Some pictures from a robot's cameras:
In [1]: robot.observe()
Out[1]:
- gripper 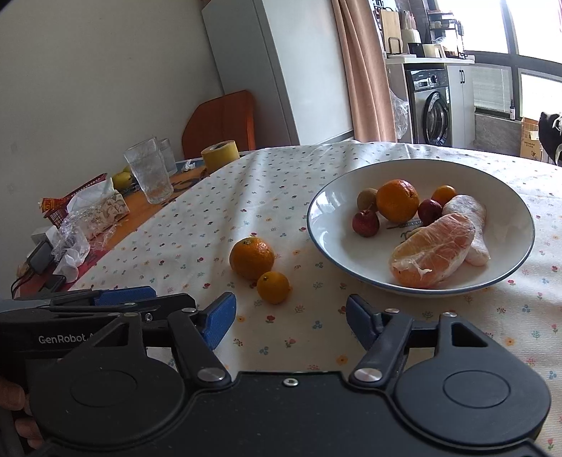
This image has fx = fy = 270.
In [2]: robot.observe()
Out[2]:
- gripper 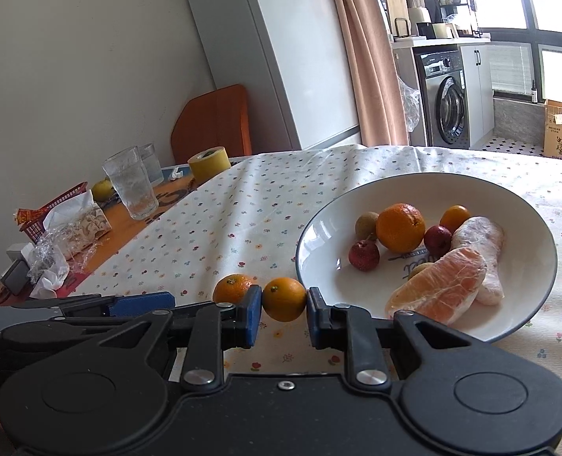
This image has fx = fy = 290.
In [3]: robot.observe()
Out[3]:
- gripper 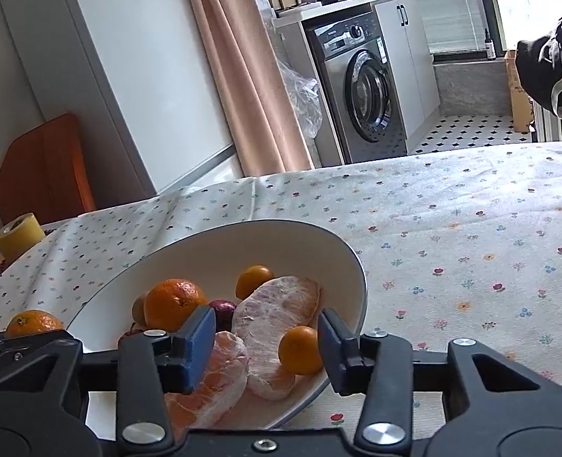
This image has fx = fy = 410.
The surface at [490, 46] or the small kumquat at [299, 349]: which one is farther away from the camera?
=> The surface at [490, 46].
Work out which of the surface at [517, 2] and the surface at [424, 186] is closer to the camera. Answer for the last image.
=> The surface at [424, 186].
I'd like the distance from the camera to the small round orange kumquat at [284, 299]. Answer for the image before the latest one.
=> 125mm.
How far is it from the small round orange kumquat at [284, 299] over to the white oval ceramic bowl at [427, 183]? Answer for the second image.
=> 216mm.
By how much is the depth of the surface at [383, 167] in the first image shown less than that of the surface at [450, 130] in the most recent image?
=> 2011mm.
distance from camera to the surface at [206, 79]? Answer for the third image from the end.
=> 1215mm.
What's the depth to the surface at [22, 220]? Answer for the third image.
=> 552mm.
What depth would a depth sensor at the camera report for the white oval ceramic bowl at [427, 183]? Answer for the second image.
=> 266mm.
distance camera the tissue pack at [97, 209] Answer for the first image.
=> 448mm.
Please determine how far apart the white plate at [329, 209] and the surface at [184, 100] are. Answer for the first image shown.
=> 1260mm.
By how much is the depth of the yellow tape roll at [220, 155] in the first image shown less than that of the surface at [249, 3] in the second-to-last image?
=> 243mm.
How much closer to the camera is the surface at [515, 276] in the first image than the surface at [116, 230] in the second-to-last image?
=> 343mm.
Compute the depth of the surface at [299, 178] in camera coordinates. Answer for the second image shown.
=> 447mm.
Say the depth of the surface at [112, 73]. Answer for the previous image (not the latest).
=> 999mm.
